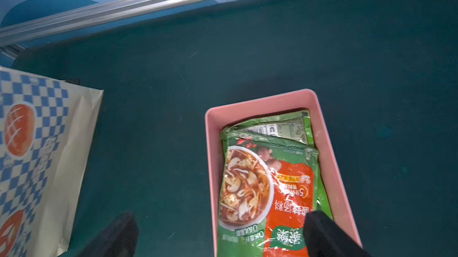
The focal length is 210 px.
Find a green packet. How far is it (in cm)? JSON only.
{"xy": [272, 170], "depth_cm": 28.7}
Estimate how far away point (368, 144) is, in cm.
31.8
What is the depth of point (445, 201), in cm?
27.2
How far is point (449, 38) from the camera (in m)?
0.345
